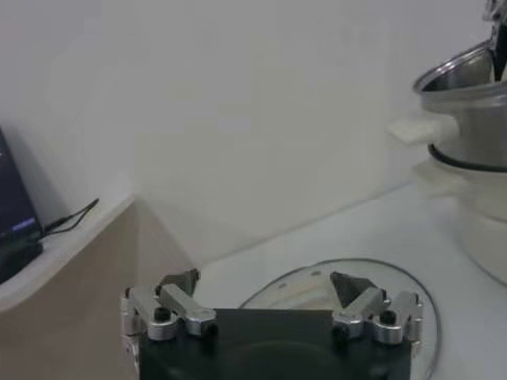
### What's the span of the handle at (425, 128) along its longest direction?
It comes to about 66 mm.

